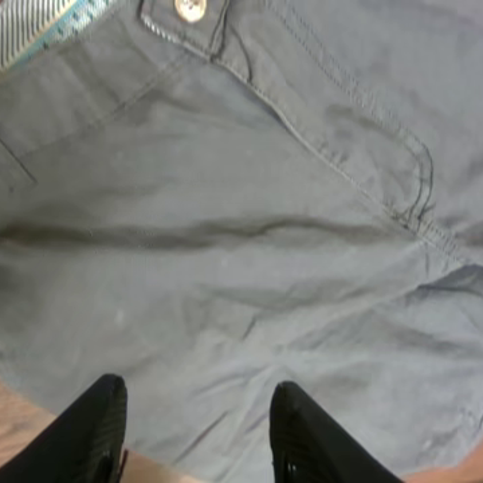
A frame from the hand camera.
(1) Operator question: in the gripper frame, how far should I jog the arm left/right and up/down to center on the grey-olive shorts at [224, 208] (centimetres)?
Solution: 1.4cm to the right; 2.5cm down
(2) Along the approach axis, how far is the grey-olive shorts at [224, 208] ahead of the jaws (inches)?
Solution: 6.8in
